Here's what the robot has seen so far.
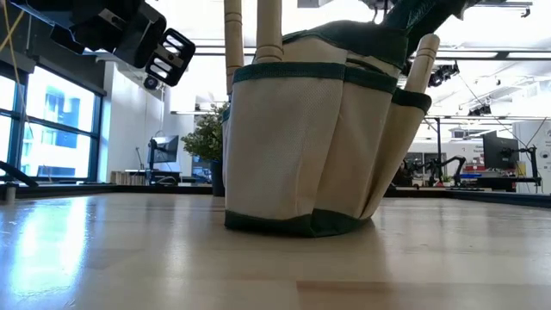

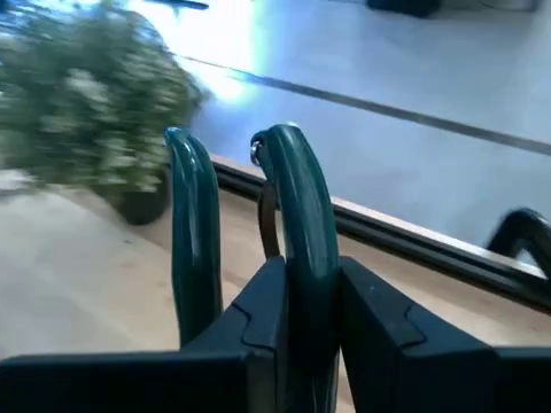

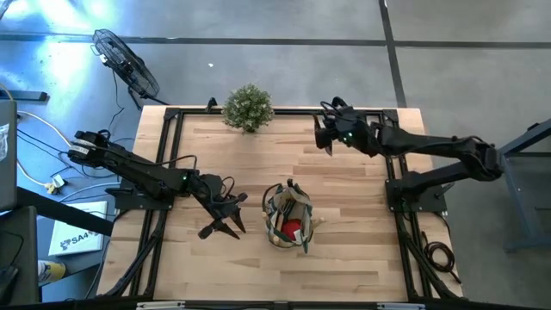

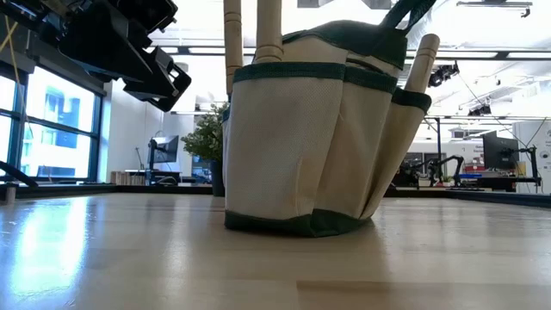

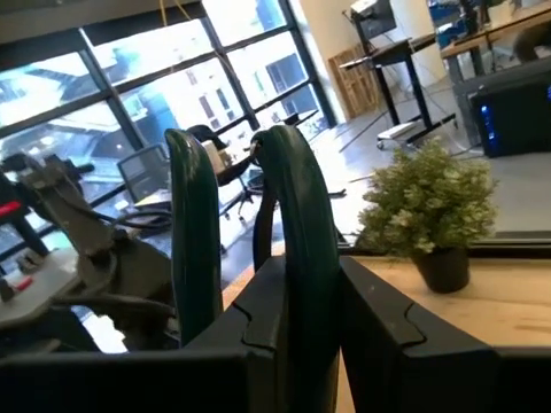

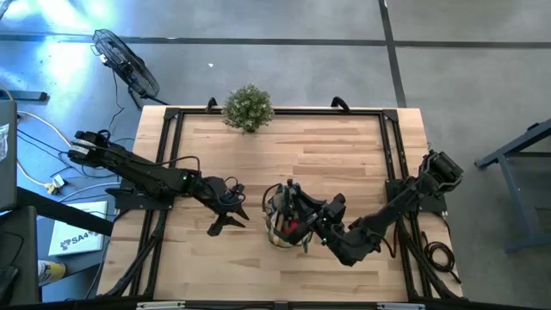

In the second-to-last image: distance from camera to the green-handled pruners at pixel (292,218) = 8.9 centimeters
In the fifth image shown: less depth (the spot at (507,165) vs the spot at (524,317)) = the spot at (524,317)
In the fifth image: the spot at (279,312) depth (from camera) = 7.1 centimeters
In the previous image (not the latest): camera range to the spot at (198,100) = 444.8 centimeters
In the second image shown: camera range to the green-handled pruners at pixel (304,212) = 9.3 centimeters
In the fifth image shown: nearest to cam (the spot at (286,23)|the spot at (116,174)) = the spot at (116,174)
